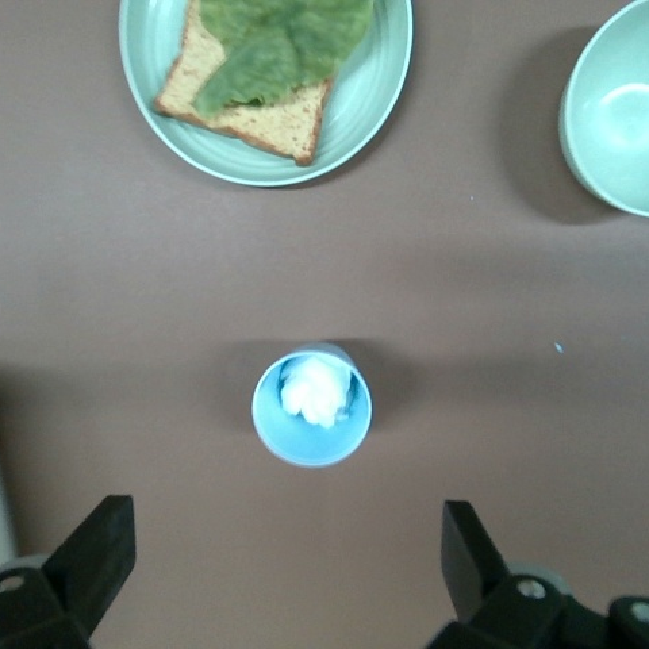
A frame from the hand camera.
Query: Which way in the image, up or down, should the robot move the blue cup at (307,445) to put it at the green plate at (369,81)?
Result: up
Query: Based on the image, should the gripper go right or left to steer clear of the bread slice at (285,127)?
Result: right
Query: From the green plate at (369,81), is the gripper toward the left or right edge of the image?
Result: left
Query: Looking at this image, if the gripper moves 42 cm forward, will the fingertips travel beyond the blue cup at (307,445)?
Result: yes
